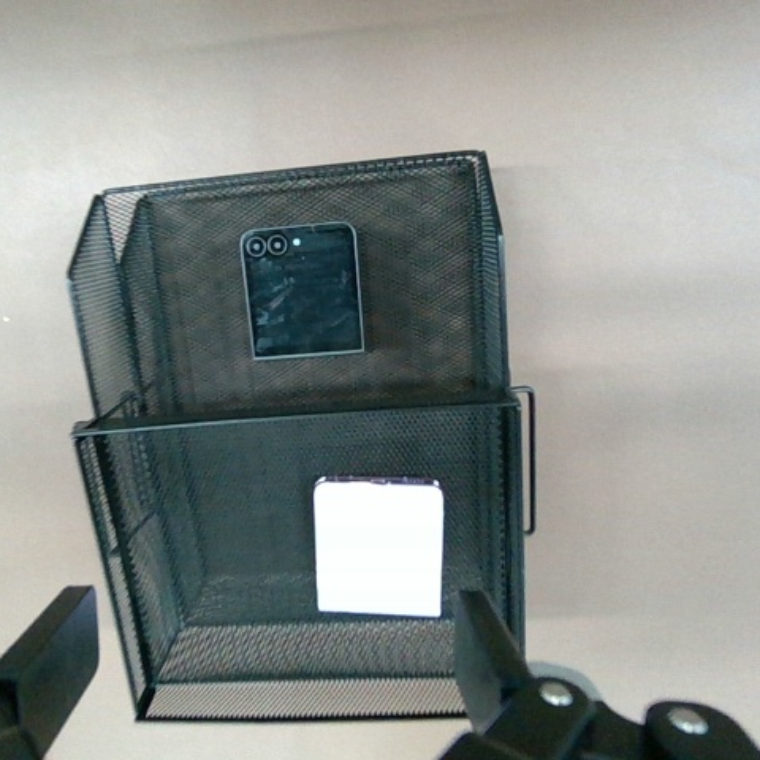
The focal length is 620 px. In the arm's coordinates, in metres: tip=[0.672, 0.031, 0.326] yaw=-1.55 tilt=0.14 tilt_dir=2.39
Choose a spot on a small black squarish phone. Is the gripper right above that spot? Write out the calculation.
Small black squarish phone: pixel (303, 269)
Where the gripper would land: (345, 369)
Gap right in the picture ≈ -0.021 m
Gap up in the picture ≈ 0.079 m
Picture right, in the arm's axes = (cos(yaw), sin(yaw)) = (cos(-1.55), sin(-1.55)) = (0.021, -1.000)
Picture up, in the arm's axes = (-sin(yaw), cos(yaw)) = (1.000, 0.021)
Move = gap right × picture right + gap up × picture up = -0.021 × (0.021, -1.000) + 0.079 × (1.000, 0.021) = (0.079, 0.023) m
Target = tip + move = (0.672, 0.031) + (0.079, 0.023) = (0.751, 0.054) m
Length of the move = √(0.079² + 0.023²) = 0.082 m
Lined up (within 0.02 m)? 0.082 ≥ 0.02, so no
